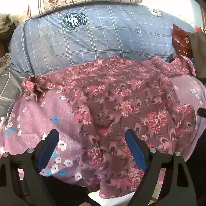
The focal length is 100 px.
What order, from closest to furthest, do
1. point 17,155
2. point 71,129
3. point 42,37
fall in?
point 17,155, point 71,129, point 42,37

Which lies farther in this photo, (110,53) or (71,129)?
(110,53)

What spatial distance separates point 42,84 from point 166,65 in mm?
565

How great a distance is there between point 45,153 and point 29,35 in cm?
61.2

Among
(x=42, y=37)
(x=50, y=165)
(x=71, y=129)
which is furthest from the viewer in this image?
(x=42, y=37)

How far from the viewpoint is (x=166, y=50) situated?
0.487m

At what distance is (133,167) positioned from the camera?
0.141 metres

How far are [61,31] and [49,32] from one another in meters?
0.069

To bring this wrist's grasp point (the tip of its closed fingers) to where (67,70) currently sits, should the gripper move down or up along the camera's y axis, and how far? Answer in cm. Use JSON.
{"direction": "up", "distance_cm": 18.3}

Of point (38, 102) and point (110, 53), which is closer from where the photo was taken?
point (38, 102)

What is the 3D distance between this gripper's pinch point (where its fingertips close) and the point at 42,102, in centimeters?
20.7

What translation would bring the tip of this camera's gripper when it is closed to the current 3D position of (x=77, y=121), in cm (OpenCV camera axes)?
(-2.9, -0.3, 3.3)

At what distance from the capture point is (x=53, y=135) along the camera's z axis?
0.286 feet

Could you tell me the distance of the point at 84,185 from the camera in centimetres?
14.0

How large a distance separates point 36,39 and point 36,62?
136 millimetres

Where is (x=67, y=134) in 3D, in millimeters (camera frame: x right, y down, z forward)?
(-74, 68, 190)

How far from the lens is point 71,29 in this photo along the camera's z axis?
370mm

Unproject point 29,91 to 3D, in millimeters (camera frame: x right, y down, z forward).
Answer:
(-245, -40, 259)

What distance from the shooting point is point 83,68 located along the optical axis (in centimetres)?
42.1

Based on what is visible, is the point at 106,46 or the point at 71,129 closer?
the point at 71,129

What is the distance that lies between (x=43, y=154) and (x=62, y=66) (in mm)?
472

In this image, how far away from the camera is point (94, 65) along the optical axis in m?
0.441

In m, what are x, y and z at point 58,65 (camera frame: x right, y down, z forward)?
(-0.222, -0.196, 0.434)

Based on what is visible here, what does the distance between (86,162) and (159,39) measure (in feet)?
2.315

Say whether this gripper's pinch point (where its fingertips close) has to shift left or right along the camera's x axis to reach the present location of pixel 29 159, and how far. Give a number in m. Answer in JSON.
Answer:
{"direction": "left", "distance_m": 0.040}

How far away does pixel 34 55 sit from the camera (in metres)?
0.380

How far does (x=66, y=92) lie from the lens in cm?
26.1
